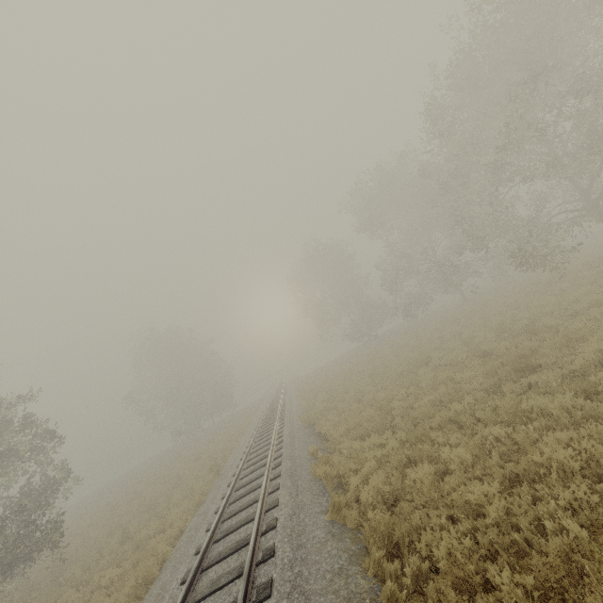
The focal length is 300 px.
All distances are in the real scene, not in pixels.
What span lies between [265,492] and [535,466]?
24.2ft

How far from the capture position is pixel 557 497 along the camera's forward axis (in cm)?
481

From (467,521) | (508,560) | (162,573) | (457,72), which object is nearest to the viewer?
(508,560)

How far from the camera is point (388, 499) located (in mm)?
6992

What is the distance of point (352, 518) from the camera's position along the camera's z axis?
250 inches

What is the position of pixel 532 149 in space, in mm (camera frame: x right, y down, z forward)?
(14337, -9431, 18688)

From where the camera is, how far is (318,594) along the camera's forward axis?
4.91 m

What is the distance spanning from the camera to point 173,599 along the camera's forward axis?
6605 mm

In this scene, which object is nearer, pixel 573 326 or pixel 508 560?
pixel 508 560

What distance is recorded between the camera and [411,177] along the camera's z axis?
101ft

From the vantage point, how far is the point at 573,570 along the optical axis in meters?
3.58

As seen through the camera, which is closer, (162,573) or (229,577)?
(229,577)

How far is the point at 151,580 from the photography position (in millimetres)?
8570

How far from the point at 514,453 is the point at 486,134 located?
74.8 ft

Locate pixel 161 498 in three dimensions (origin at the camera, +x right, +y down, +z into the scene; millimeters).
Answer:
(-8353, 11784, 18000)

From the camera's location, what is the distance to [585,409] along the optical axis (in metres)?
6.00

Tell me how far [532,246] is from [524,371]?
12930 millimetres

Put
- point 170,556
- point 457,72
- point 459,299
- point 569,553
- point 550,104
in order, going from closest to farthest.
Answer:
point 569,553, point 170,556, point 550,104, point 457,72, point 459,299

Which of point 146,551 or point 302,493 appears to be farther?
point 146,551

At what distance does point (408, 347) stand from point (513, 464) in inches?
769

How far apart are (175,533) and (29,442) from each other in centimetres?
940
